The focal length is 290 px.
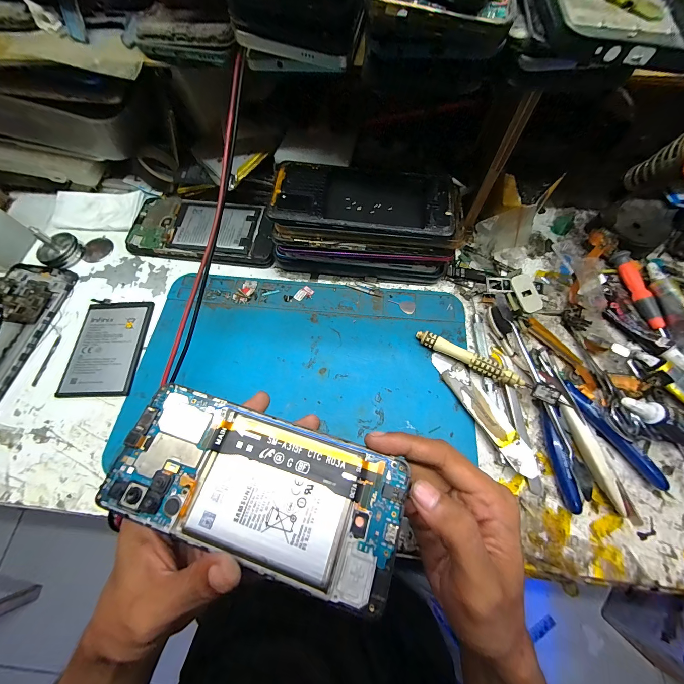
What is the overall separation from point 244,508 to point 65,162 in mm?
426

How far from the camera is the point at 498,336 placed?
0.882ft

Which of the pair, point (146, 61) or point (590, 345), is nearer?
point (146, 61)

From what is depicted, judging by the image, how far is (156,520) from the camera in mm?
146

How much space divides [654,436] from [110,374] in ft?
1.502

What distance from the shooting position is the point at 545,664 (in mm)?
819

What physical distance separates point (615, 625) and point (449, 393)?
1.147m

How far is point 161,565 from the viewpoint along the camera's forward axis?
0.148 metres

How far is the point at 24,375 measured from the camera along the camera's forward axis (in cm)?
26.4

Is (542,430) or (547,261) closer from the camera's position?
(542,430)

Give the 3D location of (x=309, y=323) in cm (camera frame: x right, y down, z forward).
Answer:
(-3.2, -1.8, 27.9)

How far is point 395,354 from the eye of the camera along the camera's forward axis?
0.266 meters

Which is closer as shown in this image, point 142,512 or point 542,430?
point 142,512

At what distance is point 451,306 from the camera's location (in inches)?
11.24

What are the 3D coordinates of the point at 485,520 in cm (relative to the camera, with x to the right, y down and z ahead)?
(7.5, 9.3, 15.1)

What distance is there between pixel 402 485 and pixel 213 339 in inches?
8.39

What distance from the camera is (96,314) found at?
286mm

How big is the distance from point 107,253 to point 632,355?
539mm

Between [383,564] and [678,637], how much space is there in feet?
3.688

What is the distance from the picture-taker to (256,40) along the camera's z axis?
0.182 meters

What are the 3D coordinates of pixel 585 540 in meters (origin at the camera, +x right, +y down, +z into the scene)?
(0.175, 0.143, 0.208)

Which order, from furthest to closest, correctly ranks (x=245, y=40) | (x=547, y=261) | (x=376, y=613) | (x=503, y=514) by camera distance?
(x=547, y=261)
(x=245, y=40)
(x=503, y=514)
(x=376, y=613)

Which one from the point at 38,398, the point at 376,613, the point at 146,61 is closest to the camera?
the point at 376,613
